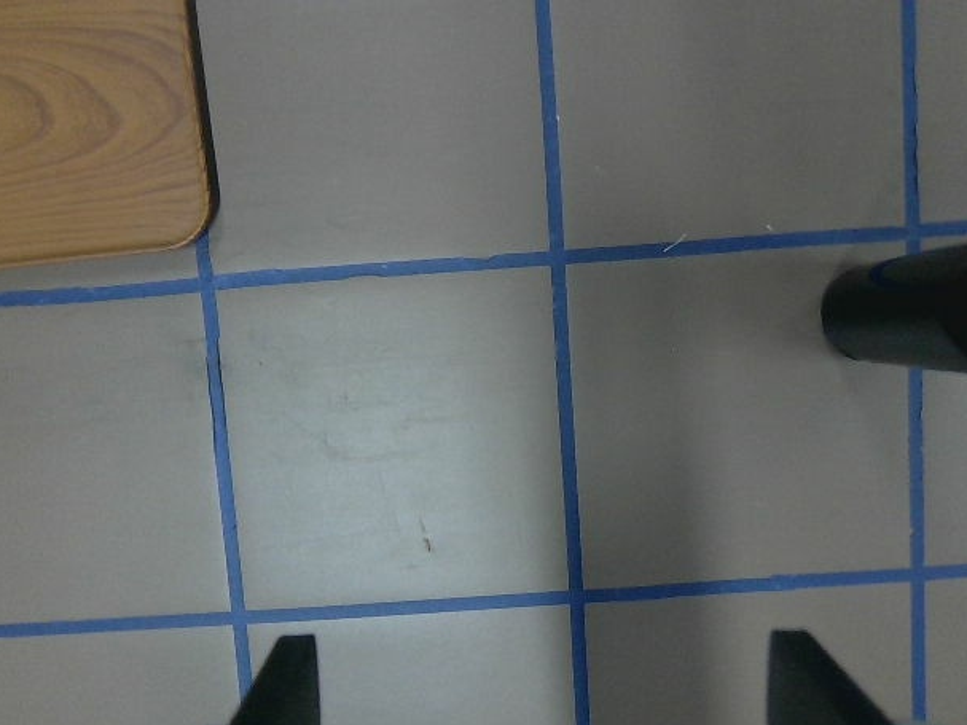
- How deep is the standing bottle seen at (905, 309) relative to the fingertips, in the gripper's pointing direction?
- approx. 25.3 centimeters
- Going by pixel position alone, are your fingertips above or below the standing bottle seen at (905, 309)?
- below
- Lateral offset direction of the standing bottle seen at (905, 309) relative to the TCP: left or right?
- right
